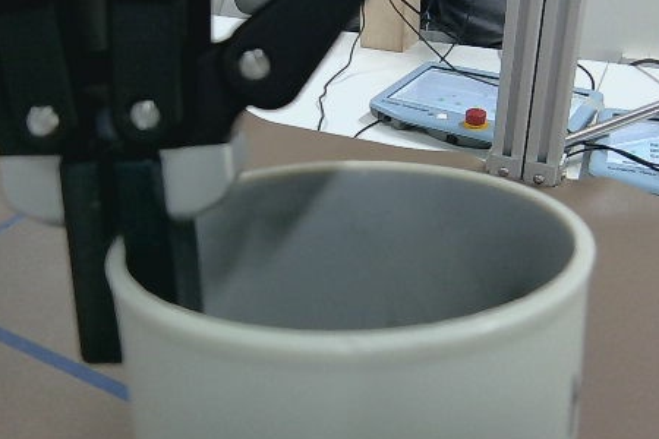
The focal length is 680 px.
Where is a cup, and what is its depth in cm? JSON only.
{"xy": [385, 341], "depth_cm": 8.7}
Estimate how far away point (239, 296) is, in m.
0.164
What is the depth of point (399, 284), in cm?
17.0
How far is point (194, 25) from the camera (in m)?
0.115
